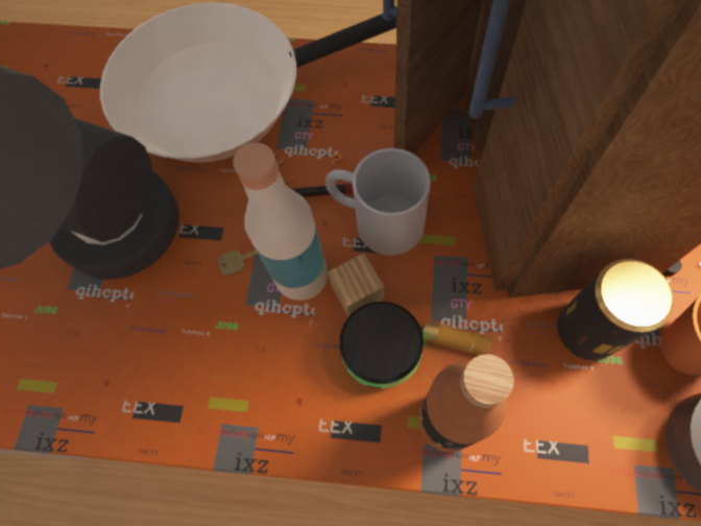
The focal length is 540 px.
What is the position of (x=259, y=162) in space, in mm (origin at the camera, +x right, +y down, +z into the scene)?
(-66, -73, 392)

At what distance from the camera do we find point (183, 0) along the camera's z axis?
1644mm

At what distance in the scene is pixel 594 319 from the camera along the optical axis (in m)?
0.468

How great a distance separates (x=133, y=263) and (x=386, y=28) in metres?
0.409

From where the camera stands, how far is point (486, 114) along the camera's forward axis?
65.4 cm

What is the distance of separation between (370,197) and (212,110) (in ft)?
0.806

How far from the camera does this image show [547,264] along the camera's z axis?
0.494m

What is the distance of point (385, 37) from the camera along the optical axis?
154.3cm

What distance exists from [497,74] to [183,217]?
412 millimetres

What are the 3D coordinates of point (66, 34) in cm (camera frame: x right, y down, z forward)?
(-39.4, -31.7, 76.6)

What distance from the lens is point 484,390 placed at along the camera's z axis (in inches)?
12.58

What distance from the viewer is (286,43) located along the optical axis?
0.681m

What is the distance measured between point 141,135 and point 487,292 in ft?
1.513

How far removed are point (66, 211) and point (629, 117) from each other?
0.332m

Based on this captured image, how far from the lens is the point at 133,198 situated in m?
0.553

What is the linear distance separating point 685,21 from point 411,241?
1.236ft

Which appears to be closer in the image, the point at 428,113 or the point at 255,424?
the point at 255,424

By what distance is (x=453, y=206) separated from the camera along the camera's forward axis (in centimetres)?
62.6

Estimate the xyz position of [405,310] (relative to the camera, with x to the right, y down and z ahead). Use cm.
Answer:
(5.7, 4.9, 54.7)
